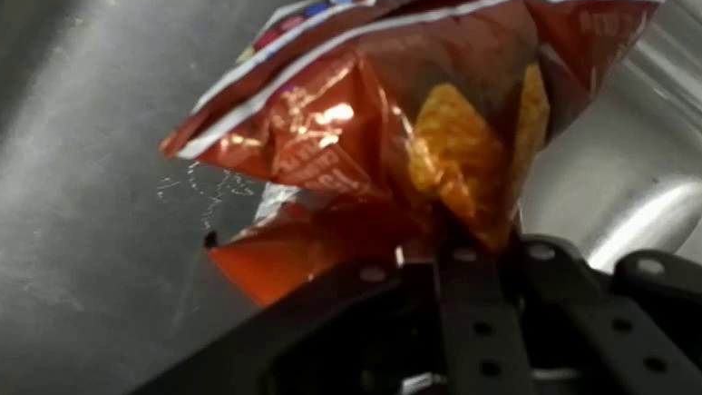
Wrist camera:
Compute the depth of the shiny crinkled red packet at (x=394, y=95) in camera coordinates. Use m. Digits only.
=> 0.128
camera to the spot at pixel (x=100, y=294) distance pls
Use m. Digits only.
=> 0.419
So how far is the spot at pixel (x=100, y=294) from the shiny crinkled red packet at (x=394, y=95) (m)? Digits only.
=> 0.345
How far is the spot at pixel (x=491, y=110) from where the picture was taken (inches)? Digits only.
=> 5.1
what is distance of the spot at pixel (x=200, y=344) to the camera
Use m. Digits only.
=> 0.448
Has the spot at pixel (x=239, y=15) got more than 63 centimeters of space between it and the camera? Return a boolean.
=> False
